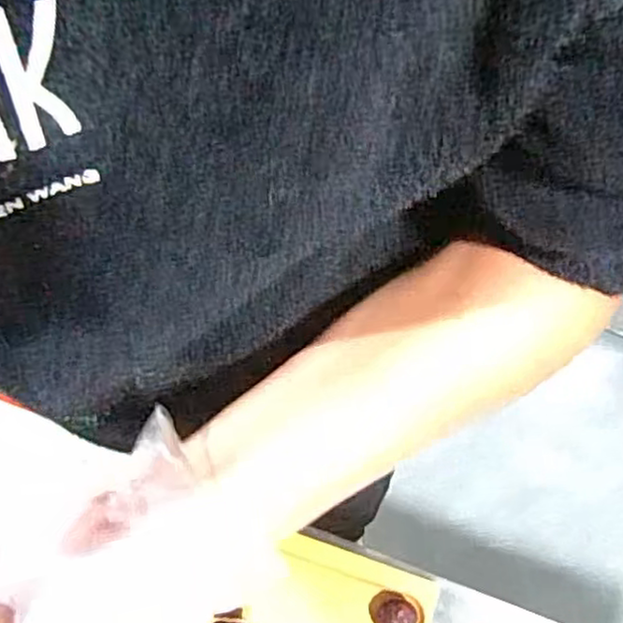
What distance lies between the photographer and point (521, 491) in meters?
1.360

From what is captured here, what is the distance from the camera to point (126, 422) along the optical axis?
0.382 meters

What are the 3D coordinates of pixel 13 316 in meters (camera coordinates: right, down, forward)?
(-0.138, 0.005, 0.334)

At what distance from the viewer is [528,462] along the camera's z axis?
139.2 cm

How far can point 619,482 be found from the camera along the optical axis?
1.367 meters

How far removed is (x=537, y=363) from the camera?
0.968 feet

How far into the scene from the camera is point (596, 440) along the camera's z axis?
1419 millimetres

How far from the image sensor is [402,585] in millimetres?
563

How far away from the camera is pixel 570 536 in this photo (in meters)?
1.297

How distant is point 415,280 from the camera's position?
315 millimetres

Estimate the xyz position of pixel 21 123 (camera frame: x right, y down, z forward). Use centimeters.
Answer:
(-7.9, -5.0, 20.4)
